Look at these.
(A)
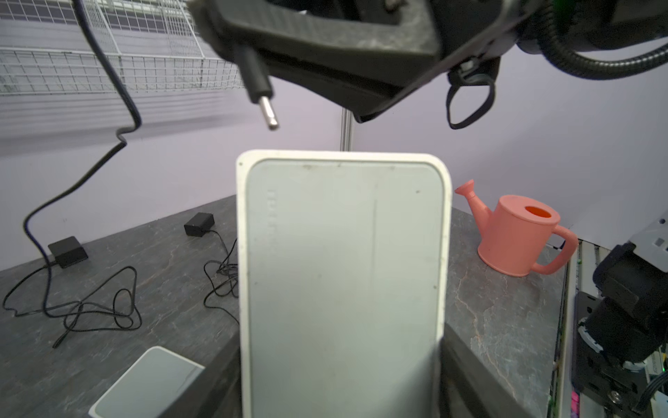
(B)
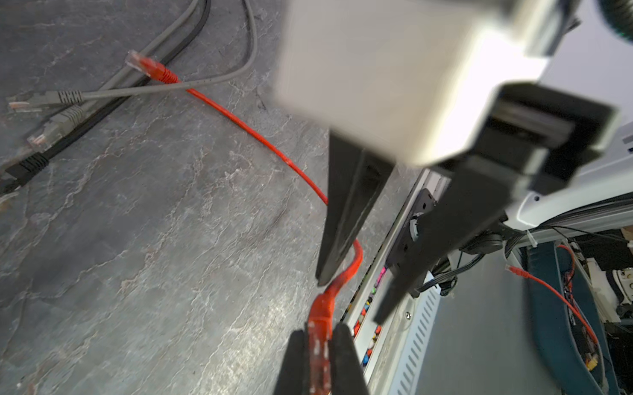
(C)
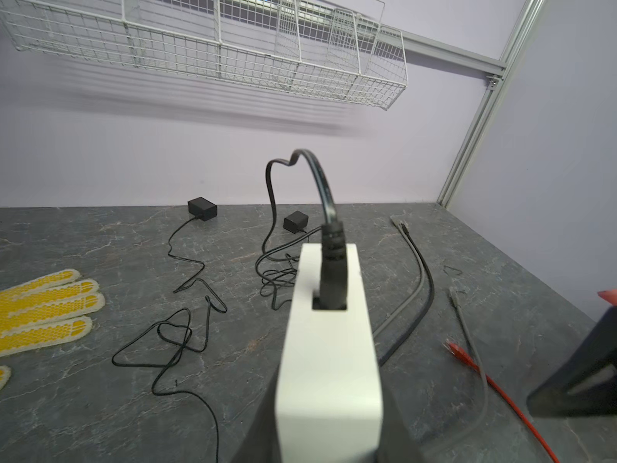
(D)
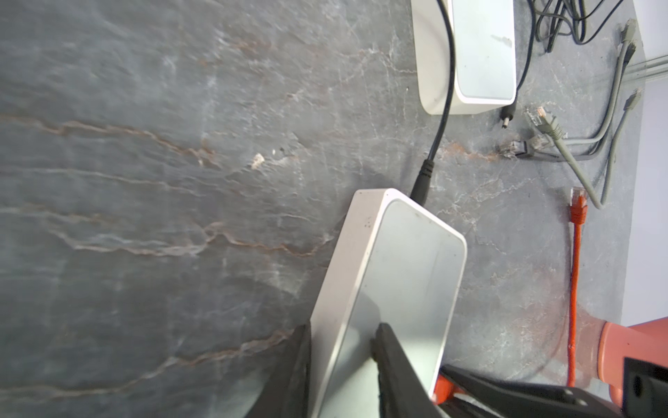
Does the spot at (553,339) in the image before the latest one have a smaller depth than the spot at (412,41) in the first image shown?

no

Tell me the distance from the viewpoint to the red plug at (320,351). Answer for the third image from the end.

94 millimeters

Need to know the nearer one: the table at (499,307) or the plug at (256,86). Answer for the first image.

the plug

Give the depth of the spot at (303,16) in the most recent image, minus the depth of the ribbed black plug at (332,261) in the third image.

29 millimeters

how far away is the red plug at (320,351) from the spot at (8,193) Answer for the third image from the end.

231 millimeters

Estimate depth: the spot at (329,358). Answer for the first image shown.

82 millimeters

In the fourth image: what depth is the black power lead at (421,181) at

123 millimeters

